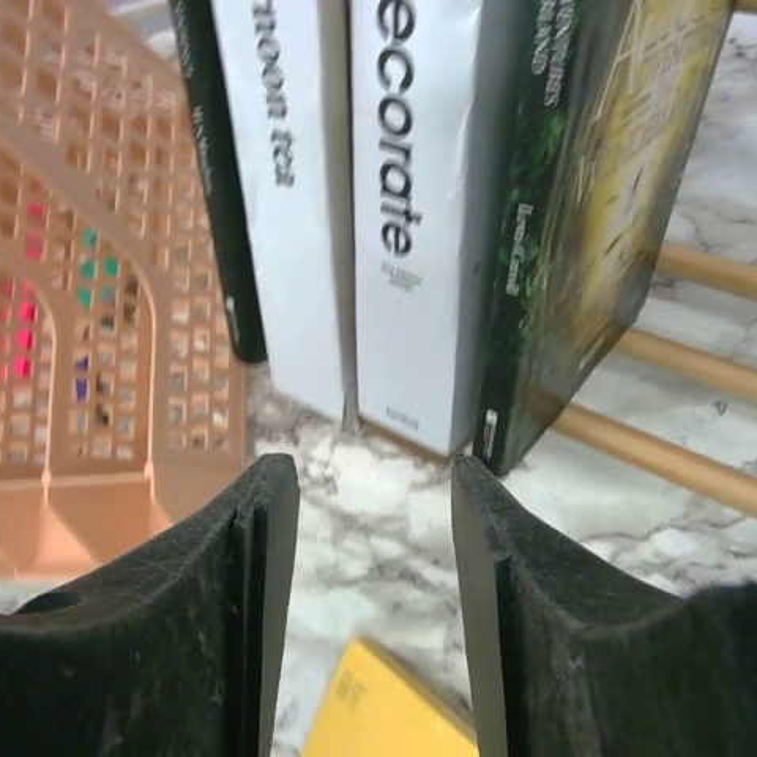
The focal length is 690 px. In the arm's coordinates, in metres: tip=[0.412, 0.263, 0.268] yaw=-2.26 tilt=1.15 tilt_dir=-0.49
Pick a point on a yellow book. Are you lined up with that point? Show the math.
Yellow book: pixel (385, 718)
Where the gripper would land if it went straight down: (572, 513)
Offset right in the picture: about -0.100 m
Offset up in the picture: about -0.107 m
Picture right, in the arm's axes = (cos(yaw), sin(yaw)) = (cos(-2.26), sin(-2.26)) = (-0.636, -0.772)
Picture up, in the arm's axes = (-sin(yaw), cos(yaw)) = (0.772, -0.636)
Move = offset right * picture right + offset up * picture up = -0.100 * (-0.636, -0.772) + (-0.107) * (0.772, -0.636) = (-0.019, 0.145) m
New position = tip + move = (0.412, 0.263) + (-0.019, 0.145) = (0.393, 0.408) m
Distance to move = sqrt((-0.019)^2 + 0.145^2) = 0.146 m
Lined up (within 0.02 m)? 0.146 >= 0.02, so no
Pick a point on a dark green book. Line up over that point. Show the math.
Dark green book: pixel (622, 54)
Where the gripper would land if it went straight down: (572, 513)
Offset right in the picture: about 0.058 m
Offset up in the picture: about 0.111 m
Picture right, in the arm's axes = (cos(yaw), sin(yaw)) = (cos(-2.26), sin(-2.26)) = (-0.636, -0.772)
Picture up, in the arm's axes = (-sin(yaw), cos(yaw)) = (0.772, -0.636)
Move = offset right * picture right + offset up * picture up = 0.058 * (-0.636, -0.772) + 0.111 * (0.772, -0.636) = (0.049, -0.115) m
New position = tip + move = (0.412, 0.263) + (0.049, -0.115) = (0.461, 0.148) m
Distance to move = sqrt(0.049^2 + (-0.115)^2) = 0.125 m
Already lined up (within 0.02 m)? 0.125 >= 0.02, so no
